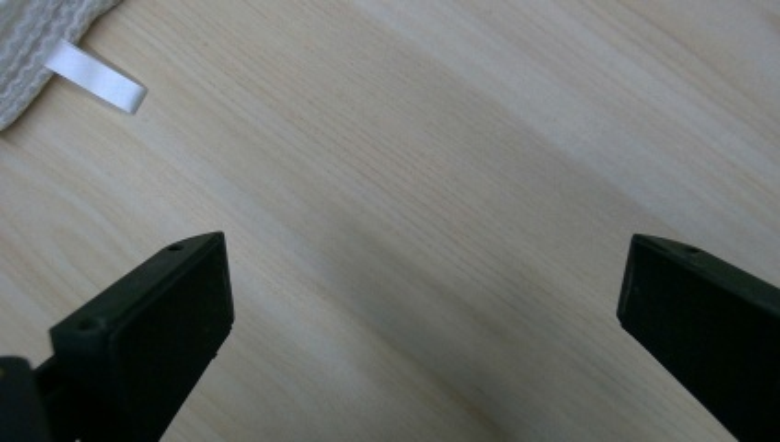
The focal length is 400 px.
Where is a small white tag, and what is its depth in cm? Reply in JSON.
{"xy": [68, 59], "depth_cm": 13.6}
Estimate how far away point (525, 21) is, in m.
0.127
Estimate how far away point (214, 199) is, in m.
0.137
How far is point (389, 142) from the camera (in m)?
0.131
